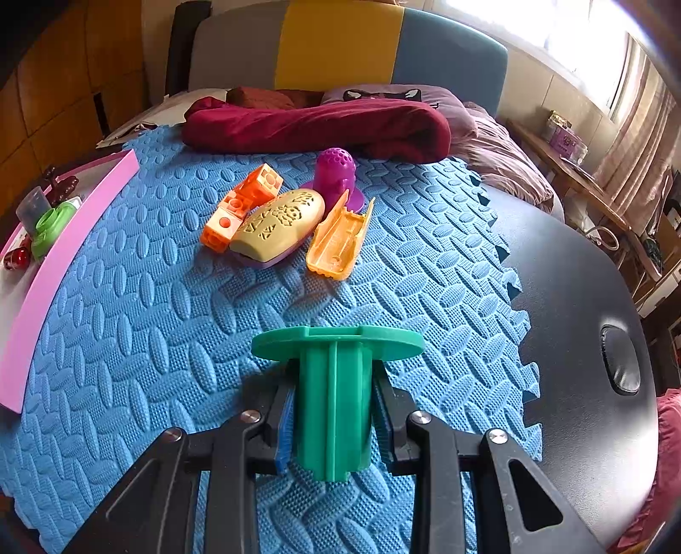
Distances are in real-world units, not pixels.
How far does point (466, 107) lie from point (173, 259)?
0.857m

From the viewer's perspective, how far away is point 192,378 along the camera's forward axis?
11.8 centimetres

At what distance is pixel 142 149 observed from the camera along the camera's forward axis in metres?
0.263

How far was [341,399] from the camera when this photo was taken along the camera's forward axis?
8.8 centimetres

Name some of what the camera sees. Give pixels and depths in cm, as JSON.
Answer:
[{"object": "blue foam mat", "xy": [149, 307], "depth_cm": 13.6}, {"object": "purple perforated toy", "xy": [336, 175], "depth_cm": 17.7}, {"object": "cream patterned shell", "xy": [278, 226], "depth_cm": 14.4}, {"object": "green plastic spool", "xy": [334, 384], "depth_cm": 9.0}, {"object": "dark red cloth", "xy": [315, 124], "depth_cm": 22.5}]

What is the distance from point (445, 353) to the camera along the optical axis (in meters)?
0.144

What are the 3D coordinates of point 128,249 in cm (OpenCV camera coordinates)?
(-16.5, -3.8, 15.8)

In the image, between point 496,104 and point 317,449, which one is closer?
point 317,449

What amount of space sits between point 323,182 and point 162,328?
0.489ft

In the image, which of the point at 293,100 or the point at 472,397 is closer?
the point at 472,397

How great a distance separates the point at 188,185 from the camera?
208 mm

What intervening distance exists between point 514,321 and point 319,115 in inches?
10.48

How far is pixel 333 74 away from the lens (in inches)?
23.56

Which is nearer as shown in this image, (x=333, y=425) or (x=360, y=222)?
(x=333, y=425)

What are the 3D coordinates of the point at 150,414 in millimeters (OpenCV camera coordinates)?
(-98, 62, 102)

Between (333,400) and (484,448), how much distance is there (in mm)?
55

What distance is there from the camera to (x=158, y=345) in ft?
0.406

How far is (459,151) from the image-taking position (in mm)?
392
